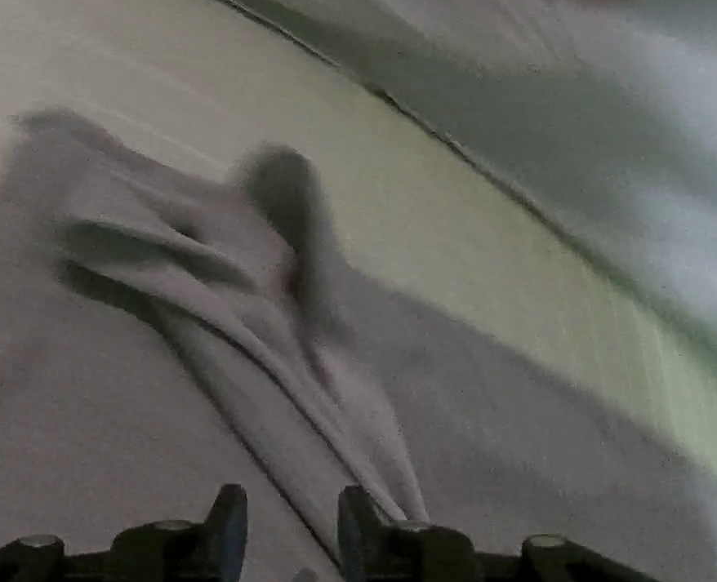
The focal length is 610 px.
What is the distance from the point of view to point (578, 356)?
362 mm

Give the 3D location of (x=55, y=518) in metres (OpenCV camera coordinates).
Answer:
(-0.083, 0.062, 0.145)

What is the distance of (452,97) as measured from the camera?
1.384ft

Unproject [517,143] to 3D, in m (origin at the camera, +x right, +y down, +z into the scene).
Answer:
(0.119, -0.110, 0.435)

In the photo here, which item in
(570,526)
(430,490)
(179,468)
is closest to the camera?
(179,468)

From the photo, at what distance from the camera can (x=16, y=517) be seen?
0.454 ft

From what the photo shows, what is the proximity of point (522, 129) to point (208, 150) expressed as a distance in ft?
0.809

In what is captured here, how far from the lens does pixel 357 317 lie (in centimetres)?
26.2

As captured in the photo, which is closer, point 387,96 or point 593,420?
point 593,420

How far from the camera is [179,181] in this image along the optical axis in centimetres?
24.7

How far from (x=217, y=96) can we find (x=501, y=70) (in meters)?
0.201

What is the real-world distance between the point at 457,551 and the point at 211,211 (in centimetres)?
18.8

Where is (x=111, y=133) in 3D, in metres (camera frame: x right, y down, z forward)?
(-0.106, -0.071, 0.247)

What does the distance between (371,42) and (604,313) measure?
0.250 m

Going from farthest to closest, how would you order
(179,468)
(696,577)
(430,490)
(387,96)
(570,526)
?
1. (387,96)
2. (696,577)
3. (570,526)
4. (430,490)
5. (179,468)

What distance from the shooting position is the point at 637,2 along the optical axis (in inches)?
13.39

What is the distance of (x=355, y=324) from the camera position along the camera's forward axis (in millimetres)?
259

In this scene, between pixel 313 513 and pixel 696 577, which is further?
pixel 696 577

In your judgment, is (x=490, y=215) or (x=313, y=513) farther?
(x=490, y=215)

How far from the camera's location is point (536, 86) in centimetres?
39.8

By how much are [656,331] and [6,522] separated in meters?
0.471

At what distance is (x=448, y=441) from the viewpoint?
0.251 meters

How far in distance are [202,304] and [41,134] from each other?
10.7 centimetres
